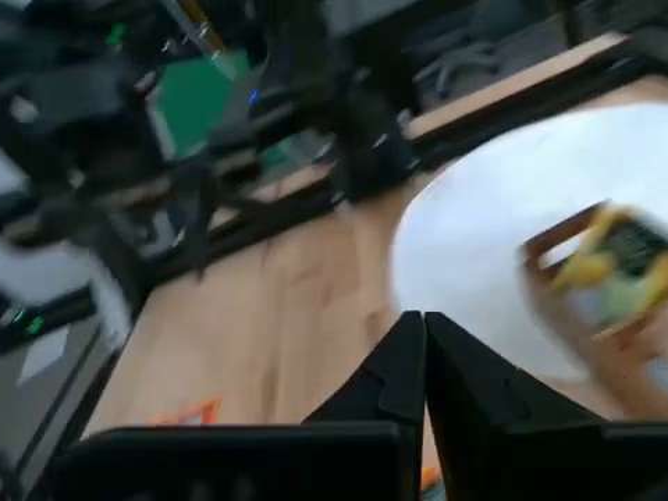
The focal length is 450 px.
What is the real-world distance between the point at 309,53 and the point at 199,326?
0.335 m

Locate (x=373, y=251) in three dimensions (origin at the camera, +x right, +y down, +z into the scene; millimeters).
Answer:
(45, 1, 500)

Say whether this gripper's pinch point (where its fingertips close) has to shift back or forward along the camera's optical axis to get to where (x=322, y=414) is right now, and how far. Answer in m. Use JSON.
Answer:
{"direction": "back", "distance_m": 0.046}

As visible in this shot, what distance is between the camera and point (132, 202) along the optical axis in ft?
1.079

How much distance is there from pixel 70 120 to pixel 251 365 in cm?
26.0

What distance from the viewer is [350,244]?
53.3cm

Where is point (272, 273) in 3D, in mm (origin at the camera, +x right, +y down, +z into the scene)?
(-73, 28, 563)

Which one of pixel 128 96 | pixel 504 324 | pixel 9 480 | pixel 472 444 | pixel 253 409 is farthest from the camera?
pixel 9 480

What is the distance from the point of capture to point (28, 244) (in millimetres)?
318

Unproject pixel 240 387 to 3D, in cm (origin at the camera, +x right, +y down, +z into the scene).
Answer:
(-8.5, 12.7, 42.9)

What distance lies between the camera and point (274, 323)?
1.580ft

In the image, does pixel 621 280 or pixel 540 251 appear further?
pixel 540 251

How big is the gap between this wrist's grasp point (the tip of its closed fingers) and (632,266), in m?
0.209

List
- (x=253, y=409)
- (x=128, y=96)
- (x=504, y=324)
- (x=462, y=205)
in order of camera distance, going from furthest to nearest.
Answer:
(x=462, y=205), (x=253, y=409), (x=504, y=324), (x=128, y=96)

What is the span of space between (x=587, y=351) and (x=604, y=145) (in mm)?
288

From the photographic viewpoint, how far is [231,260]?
0.641 meters

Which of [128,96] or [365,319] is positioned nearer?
[128,96]

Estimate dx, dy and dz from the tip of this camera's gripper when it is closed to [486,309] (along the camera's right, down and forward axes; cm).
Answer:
(10.1, 2.9, 25.0)

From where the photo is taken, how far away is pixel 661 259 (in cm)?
23.6

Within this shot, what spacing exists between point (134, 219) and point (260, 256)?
262 mm

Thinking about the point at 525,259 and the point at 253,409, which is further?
the point at 253,409

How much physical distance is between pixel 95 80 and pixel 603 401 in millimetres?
360

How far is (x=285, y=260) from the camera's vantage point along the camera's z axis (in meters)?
0.573

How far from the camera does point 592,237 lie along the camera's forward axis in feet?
0.918

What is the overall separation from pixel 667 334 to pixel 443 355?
212mm

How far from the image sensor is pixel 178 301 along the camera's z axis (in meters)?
0.620

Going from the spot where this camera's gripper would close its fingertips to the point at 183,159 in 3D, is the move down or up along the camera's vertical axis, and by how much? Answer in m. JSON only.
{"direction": "up", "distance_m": 0.081}
